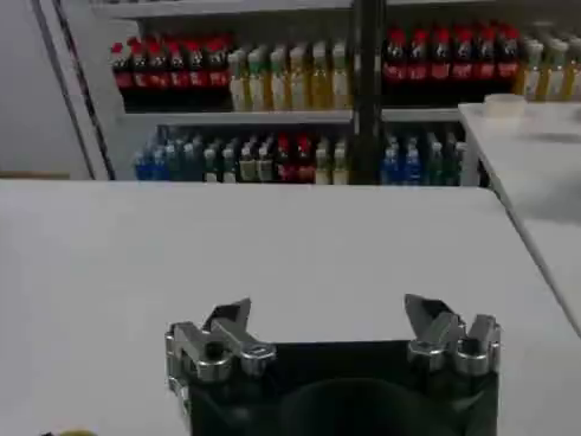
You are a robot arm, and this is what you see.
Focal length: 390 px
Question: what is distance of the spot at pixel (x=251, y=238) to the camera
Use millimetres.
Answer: 548

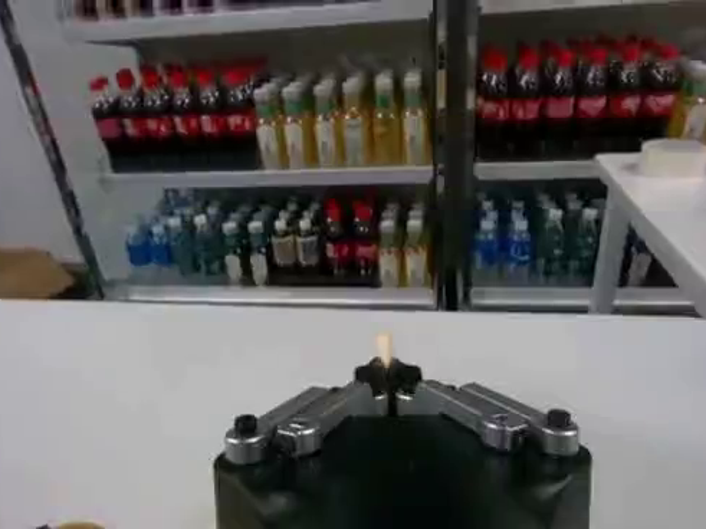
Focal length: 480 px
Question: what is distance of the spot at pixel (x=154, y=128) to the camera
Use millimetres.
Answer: 1216

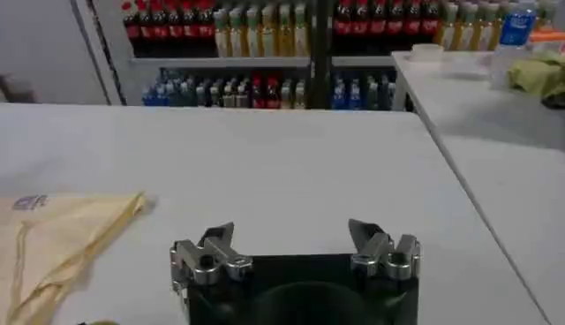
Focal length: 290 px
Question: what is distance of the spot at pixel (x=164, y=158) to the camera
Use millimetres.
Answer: 502

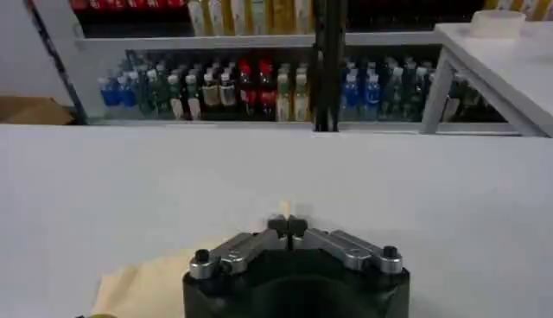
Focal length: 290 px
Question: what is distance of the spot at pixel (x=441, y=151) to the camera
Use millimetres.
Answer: 292

